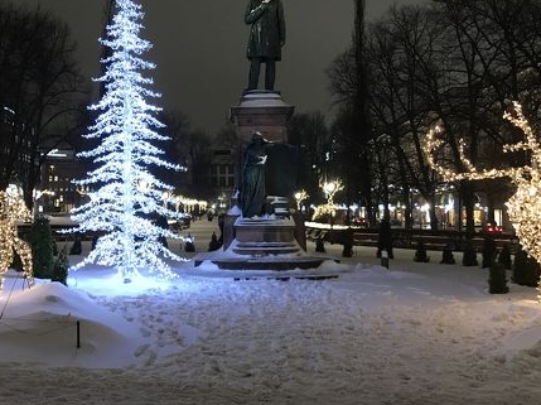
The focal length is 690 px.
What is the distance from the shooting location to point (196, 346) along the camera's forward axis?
11355 millimetres

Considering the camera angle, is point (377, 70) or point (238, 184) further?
point (377, 70)

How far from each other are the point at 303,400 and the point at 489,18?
27172 millimetres

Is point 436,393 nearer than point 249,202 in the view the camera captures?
Yes

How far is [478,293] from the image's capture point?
18589 mm

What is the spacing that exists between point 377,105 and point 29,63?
77.1 feet

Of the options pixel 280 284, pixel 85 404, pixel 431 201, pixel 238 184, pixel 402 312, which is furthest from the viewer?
pixel 431 201

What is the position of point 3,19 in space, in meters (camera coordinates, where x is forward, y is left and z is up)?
(37.98, 15.14, 10.35)

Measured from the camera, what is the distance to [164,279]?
65.1 feet

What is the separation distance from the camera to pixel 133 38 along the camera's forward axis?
1970 cm

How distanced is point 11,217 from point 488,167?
86.5ft

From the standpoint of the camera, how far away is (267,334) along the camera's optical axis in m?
12.3

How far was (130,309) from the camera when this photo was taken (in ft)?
47.8

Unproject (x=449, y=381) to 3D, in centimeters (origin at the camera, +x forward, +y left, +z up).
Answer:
(955, -238, -238)

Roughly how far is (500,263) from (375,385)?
1222 centimetres

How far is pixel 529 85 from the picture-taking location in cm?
2820

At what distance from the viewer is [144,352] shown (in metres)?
10.9

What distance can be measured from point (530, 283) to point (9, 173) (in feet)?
102

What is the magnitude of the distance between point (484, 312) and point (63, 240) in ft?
117

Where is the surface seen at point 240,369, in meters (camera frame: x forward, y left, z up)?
(9.94, 0.44, -2.35)

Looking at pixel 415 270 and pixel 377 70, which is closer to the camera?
pixel 415 270

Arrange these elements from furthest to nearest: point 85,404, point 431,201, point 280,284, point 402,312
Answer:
point 431,201, point 280,284, point 402,312, point 85,404

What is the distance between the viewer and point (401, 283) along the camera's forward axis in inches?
808
